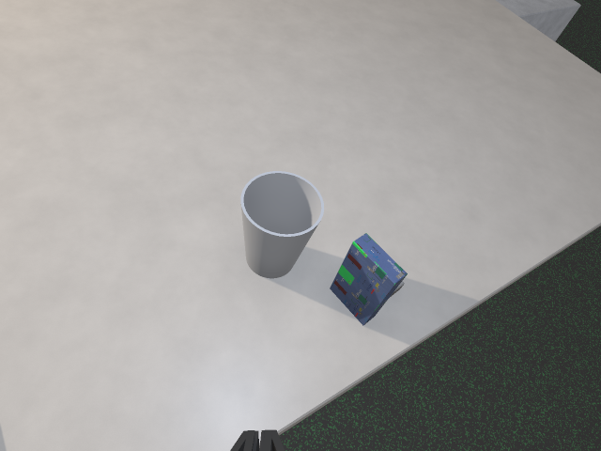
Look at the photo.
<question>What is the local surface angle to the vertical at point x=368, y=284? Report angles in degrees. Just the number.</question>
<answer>0</answer>
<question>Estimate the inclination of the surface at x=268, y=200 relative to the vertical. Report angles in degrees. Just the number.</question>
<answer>7</answer>
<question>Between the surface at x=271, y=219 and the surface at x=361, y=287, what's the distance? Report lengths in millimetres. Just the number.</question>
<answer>139</answer>
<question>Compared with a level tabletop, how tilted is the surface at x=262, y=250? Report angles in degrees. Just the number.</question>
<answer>83</answer>
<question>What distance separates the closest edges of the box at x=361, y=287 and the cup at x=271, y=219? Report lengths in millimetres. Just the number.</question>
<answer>40</answer>
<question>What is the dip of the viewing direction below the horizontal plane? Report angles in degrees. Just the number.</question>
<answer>52</answer>
